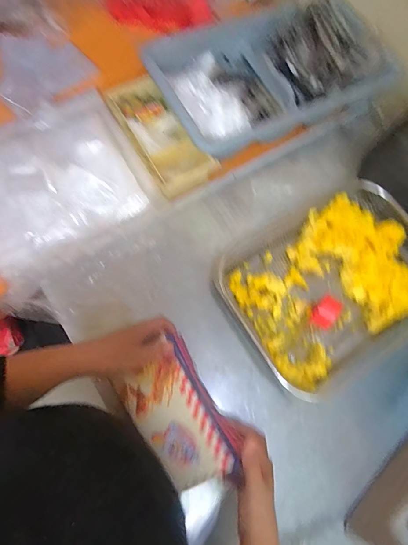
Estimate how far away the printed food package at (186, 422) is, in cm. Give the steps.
Edges: (161, 359), (236, 485)
Actual size ≈ 18.7 cm
Apparent size = sqrt((236 - 161)^2 + (485 - 359)^2) = 147 px
Focal length ≈ 330 px
Distance from the camera = focal length * actual size / apparent size = 330 * 18.7 / 147 = 42.0 cm
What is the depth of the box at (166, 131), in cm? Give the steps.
Edges: (130, 82), (196, 188)
Actual size ≈ 24.2 cm
Apparent size = sqrt((196 - 130)^2 + (188 - 82)^2) = 125 px
Distance from the camera = focal length * actual size / apparent size = 330 * 24.2 / 125 = 63.9 cm
